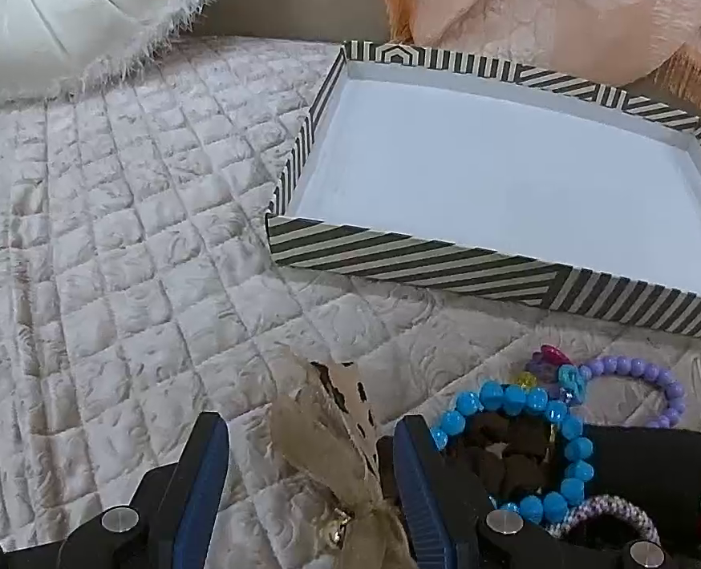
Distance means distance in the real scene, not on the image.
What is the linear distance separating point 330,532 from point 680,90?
50.0 centimetres

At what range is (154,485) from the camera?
0.085 metres

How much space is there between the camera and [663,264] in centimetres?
27.3

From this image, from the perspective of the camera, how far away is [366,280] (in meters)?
0.257

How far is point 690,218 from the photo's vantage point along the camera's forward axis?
304 millimetres

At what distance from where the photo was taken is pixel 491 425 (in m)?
0.173

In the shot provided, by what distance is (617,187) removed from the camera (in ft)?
1.044

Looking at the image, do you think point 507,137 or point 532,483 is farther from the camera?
point 507,137

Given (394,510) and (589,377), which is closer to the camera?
(394,510)

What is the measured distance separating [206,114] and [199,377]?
0.792 ft

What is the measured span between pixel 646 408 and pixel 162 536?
0.230 meters

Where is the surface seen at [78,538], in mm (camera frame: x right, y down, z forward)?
(-45, 42, 65)

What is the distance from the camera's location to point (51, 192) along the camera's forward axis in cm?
30.7

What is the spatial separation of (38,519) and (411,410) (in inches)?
6.74

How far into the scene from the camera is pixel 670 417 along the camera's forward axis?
20.1cm

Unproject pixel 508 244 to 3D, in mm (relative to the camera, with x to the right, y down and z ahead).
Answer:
(91, -23, 275)

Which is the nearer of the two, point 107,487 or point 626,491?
point 626,491

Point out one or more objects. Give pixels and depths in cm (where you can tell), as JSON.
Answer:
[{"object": "tan ribbon bow", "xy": [355, 526], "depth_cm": 14.7}, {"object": "purple bead bracelet", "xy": [636, 373]}, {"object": "striped tray", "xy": [524, 277], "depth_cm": 23.0}, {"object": "blue bead bracelet", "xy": [516, 405]}]
